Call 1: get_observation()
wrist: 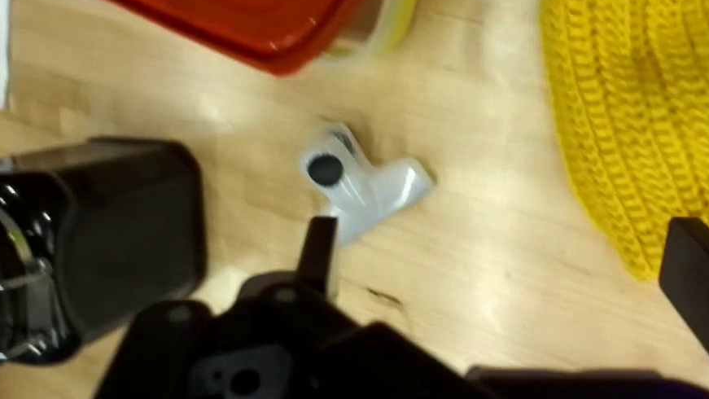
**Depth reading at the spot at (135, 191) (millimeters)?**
402mm.

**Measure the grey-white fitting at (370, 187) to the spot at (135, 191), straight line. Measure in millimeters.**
157mm.

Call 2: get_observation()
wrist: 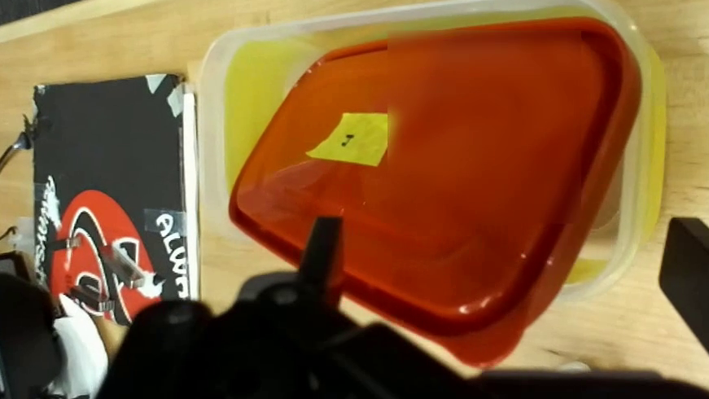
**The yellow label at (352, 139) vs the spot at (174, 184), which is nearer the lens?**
The yellow label at (352, 139).

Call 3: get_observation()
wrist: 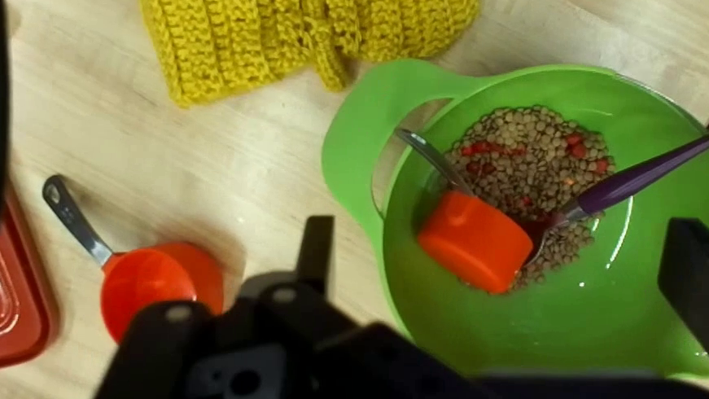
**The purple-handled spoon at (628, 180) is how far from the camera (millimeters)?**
303mm.

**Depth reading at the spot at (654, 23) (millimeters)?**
349mm.

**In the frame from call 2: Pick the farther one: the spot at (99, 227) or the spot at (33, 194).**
The spot at (33, 194).

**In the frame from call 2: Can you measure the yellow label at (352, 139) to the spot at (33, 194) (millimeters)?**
548mm.

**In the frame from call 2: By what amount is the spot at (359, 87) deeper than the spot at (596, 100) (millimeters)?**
107mm.

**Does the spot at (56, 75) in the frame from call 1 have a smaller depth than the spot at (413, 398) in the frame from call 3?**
No.

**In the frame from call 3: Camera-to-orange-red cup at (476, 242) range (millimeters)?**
322mm.

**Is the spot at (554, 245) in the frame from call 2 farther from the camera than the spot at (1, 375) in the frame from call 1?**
No.

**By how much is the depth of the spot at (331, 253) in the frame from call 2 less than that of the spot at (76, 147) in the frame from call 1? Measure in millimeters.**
317mm.

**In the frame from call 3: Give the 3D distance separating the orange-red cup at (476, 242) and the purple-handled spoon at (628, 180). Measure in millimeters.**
85mm.

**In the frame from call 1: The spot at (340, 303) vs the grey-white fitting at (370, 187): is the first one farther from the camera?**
Yes.

